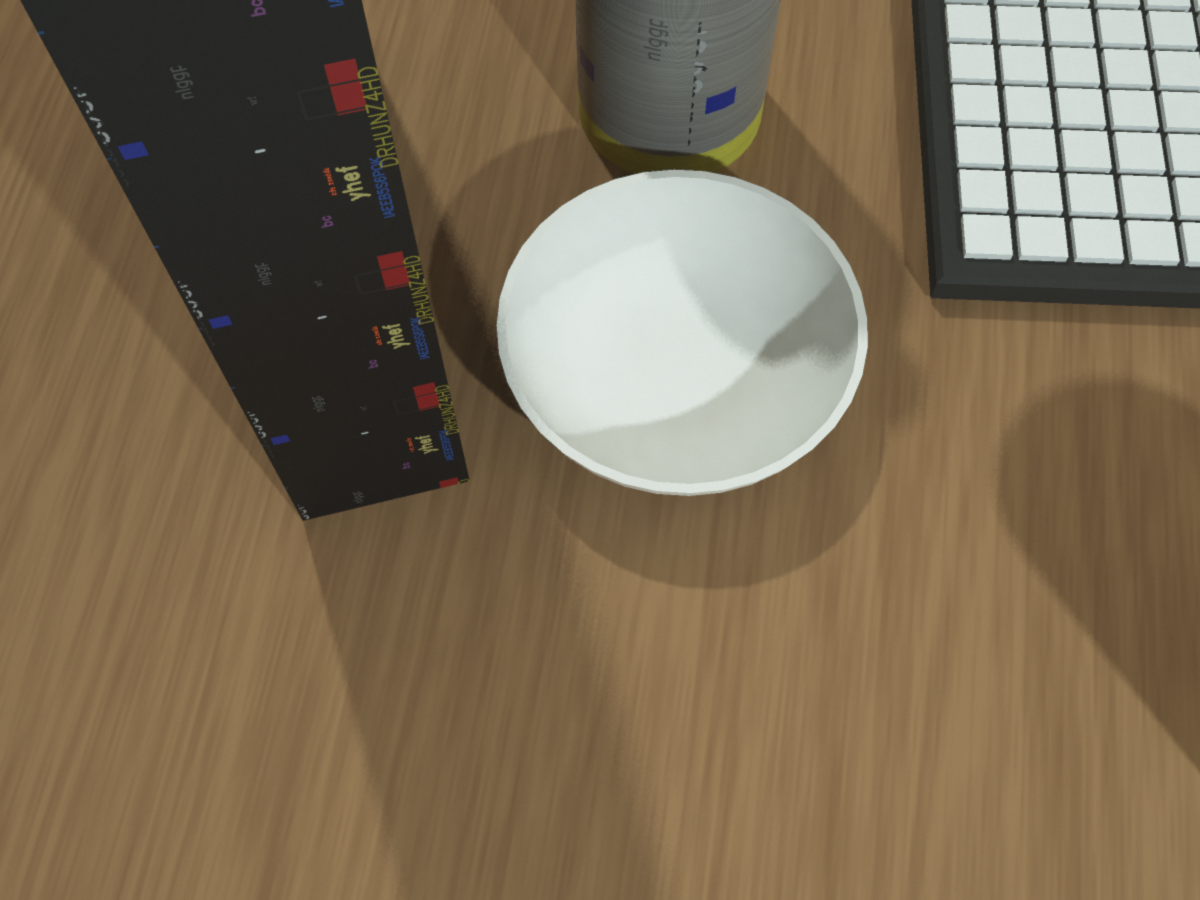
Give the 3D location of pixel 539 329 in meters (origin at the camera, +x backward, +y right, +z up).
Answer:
(-0.460, -0.020, 0.041)

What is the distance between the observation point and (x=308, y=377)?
36.5 cm

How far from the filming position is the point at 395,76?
20.62 inches

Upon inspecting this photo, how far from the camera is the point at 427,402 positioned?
1.297 ft

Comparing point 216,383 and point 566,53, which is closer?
point 216,383

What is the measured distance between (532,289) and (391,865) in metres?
0.19

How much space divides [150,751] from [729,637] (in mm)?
182

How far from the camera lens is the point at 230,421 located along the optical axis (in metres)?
0.46

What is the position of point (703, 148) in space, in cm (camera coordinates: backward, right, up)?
(-48.8, 3.7, 10.8)

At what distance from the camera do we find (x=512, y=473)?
45.4 cm

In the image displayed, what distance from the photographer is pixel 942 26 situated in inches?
20.29

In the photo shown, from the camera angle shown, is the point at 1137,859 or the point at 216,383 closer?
the point at 1137,859

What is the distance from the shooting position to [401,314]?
1.146 ft

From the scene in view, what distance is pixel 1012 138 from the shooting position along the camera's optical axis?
1.608ft

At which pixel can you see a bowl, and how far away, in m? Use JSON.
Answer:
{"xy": [682, 332], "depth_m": 0.472}

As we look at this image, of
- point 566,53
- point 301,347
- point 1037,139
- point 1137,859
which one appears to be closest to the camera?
point 301,347

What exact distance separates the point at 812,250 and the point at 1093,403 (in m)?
0.11

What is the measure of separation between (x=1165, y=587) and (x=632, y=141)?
235 millimetres
